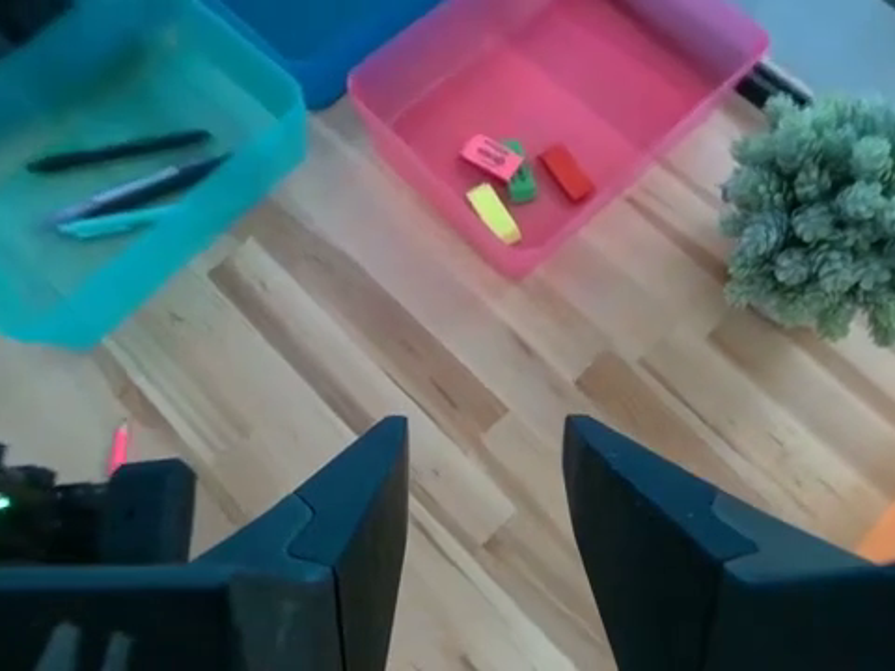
Input: if the hand moves 50 centimeters straight ahead, does it still fall short of the round spiky green plant at [862, 217]
(Y/N)
Output: N
Input: if the hand moves 92 centimeters straight ahead, does it still fall short of the green eraser at [523, 185]
(Y/N)
Output: N
Input: Distance and direction, both horizontal and vertical, from the gripper's aim to the round spiky green plant at [862, 217]? Round it.
Output: right: 21 centimeters / up: 0 centimeters
Input: How do I reposition the tool tip sideways and up or down so it's aimed at the green eraser at [523, 185]? Round it.
Output: right: 5 centimeters / up: 0 centimeters
